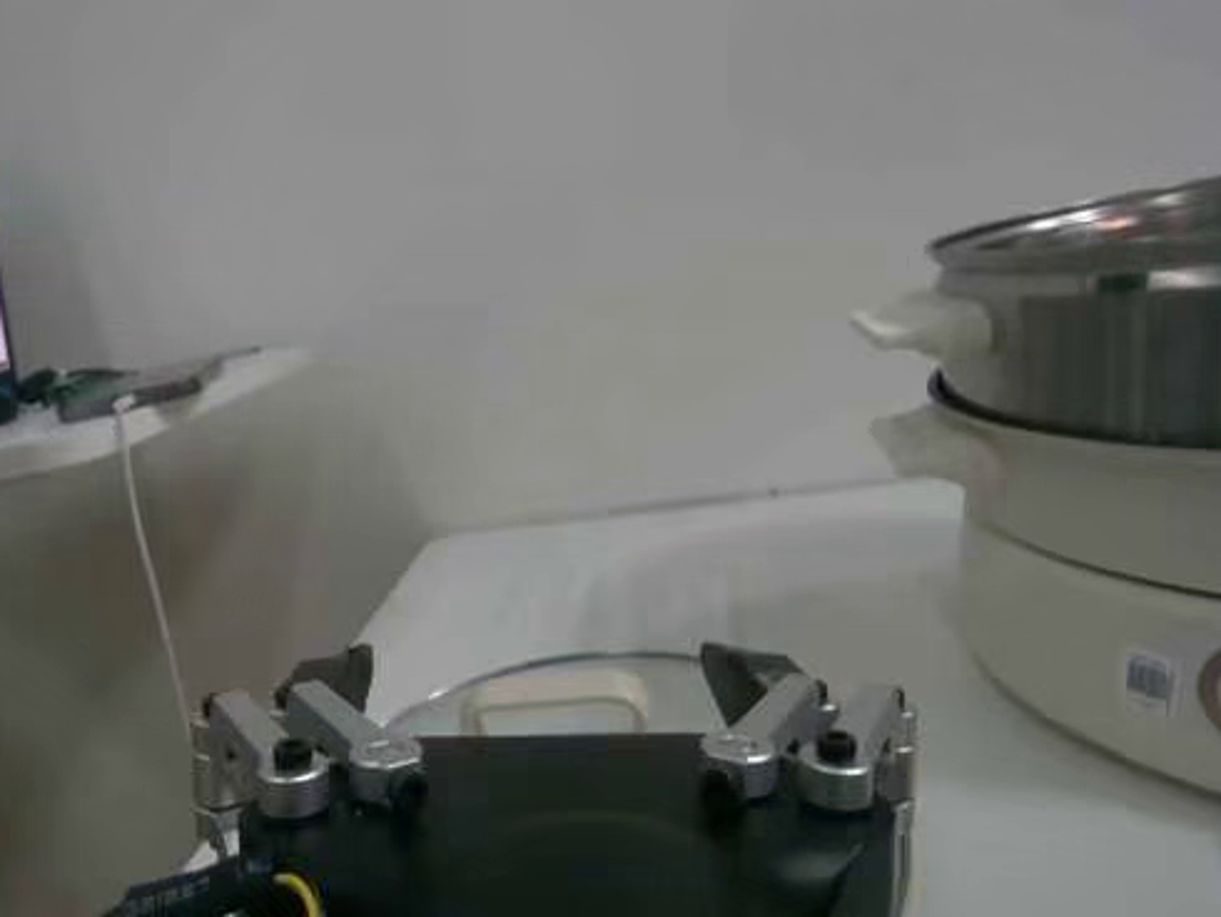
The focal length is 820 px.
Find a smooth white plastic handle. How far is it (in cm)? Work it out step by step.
Pixel: (928, 322)
Endpoints: (867, 311), (992, 336)
Size in the image = sqrt((992 - 867)^2 + (336 - 311)^2) = 127 px
Real size: about 5.8 cm
Distance from the camera = focal length * real size / size in the image = 820 * 5.8 / 127 = 37.4 cm
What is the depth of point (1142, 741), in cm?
32.7
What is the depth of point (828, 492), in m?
0.723
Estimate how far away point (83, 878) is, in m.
1.056
